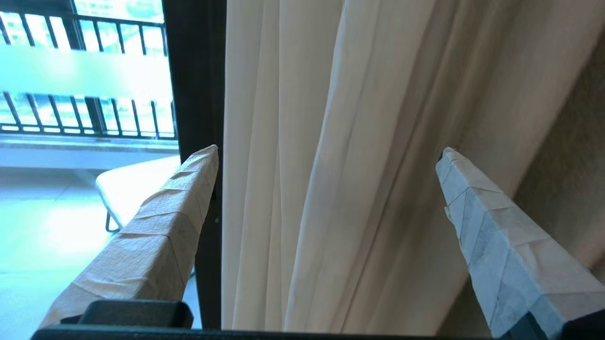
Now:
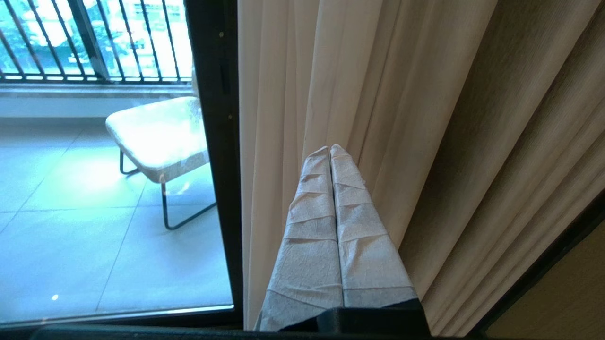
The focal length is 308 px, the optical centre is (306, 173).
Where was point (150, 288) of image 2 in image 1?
out of view
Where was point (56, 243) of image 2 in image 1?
[22, 312]
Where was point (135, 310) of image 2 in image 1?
out of view
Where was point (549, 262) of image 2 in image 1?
out of view
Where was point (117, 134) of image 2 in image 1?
[106, 195]
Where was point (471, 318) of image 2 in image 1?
out of view
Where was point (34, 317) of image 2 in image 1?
out of view
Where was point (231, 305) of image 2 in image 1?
out of view
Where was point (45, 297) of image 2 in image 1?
out of view
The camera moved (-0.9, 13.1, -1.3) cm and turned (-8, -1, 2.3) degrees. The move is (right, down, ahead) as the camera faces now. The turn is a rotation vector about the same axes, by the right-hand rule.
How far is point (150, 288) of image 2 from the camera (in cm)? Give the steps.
Match in image 1: out of view, so can't triangulate
Estimated depth ≈ 130.0 cm
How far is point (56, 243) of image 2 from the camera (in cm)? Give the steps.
Match in image 1: (22, 312)
Lens distortion: small
Without the rotation = (22, 312) rotated by (8, 1, -2.3) degrees = (51, 272)
Disparity in y = 272 - 243 = 29 px
Pixels from centre = 272 - 173 = 99 px
Depth = (focal length · move down - pixels from centre · move ahead) / disparity = (308 · 13.1 - 99 · (-1.3)) / 29 = (4034.8 - (-128.7)) / 29 = 4163.5 / 29 = 143.6 cm
